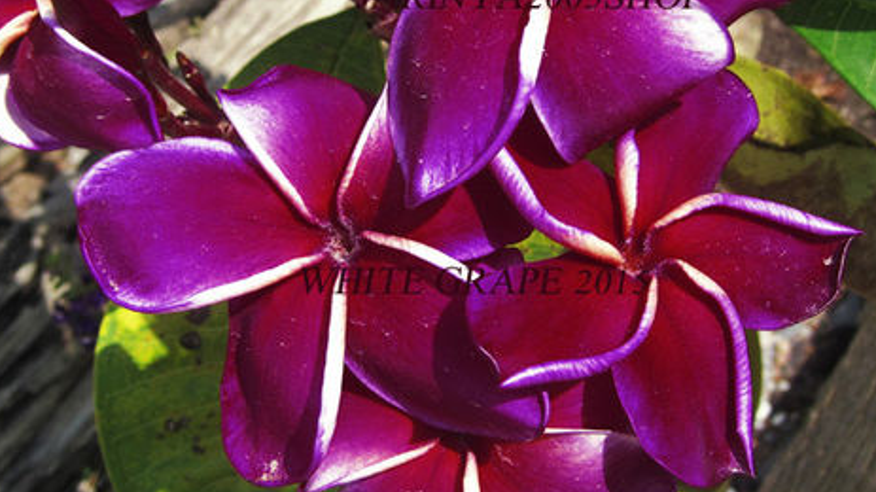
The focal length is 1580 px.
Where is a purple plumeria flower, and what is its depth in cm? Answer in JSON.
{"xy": [296, 263], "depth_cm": 23.5}
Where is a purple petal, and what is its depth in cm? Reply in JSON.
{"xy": [188, 226], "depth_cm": 23.5}
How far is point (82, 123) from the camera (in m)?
0.249
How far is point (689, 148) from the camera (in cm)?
24.3
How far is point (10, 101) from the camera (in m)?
0.266
